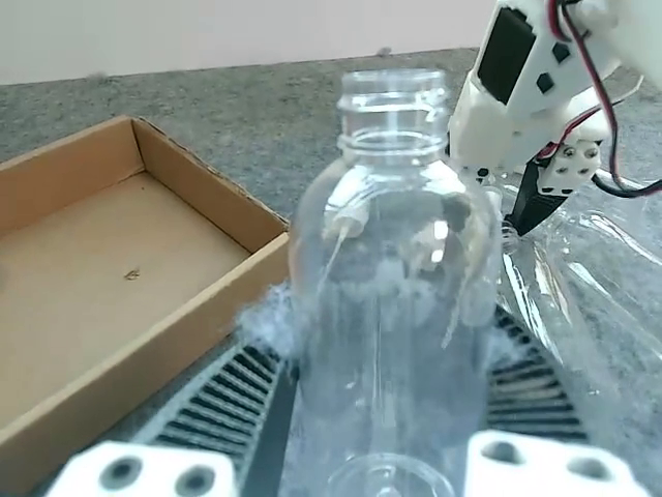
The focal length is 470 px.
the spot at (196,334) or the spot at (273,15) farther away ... the spot at (273,15)
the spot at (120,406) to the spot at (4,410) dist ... 0.054 m
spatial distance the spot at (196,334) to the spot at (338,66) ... 0.321 m
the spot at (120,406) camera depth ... 0.198 m
